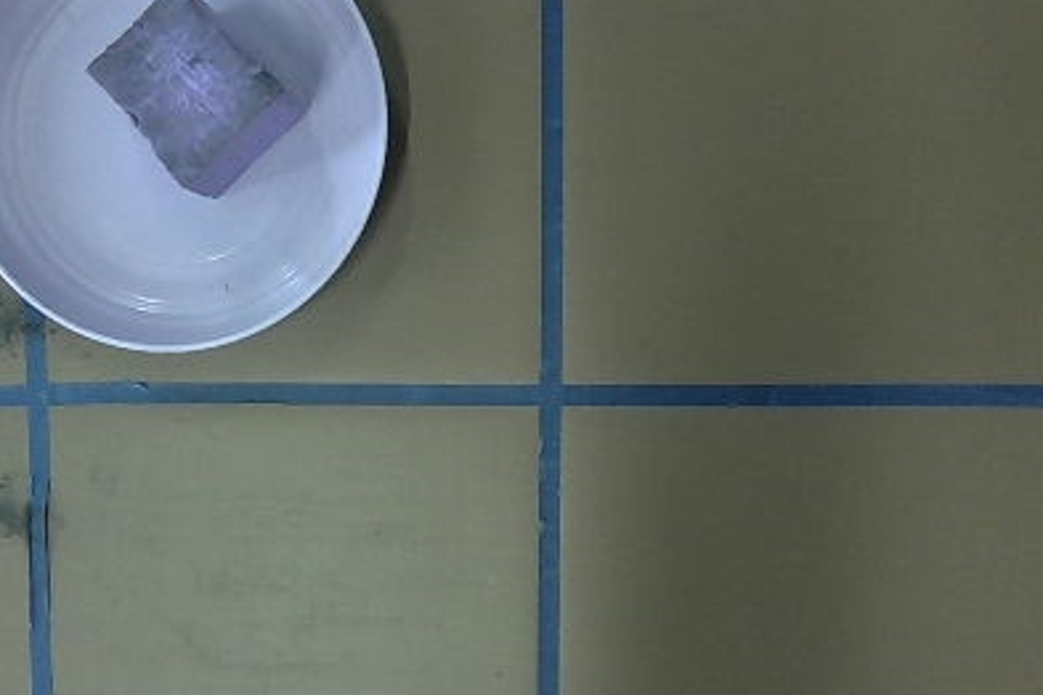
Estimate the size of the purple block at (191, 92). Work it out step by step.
Actual size ≈ 7.2 cm
Opposite edges: (130, 29), (256, 158)
Apparent size = √((256 - 130)² + (158 - 29)²) = 180 px
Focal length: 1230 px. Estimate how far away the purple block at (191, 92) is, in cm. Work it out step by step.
Distance = focal length × actual size / apparent size = 1230 × 7.2 / 180 = 49.2 cm
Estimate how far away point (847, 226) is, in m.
0.54
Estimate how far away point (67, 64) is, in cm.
56.0
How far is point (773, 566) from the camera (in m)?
0.55
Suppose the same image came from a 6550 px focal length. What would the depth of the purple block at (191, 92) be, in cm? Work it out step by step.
Distance = focal length × actual size / apparent size = 6550 × 7.2 / 180 = 262.0 cm
